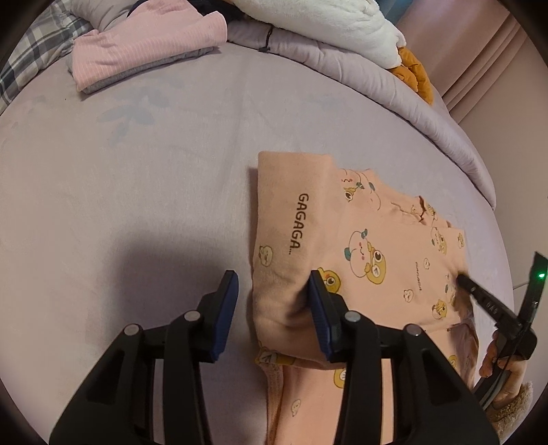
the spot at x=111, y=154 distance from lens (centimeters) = 13.2
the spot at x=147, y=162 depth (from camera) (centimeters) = 14.2
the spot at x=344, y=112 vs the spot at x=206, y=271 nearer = spot at x=206, y=271
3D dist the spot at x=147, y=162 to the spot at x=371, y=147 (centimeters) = 28.5
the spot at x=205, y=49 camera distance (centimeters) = 24.5
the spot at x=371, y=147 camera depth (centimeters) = 27.3
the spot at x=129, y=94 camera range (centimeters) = 16.9
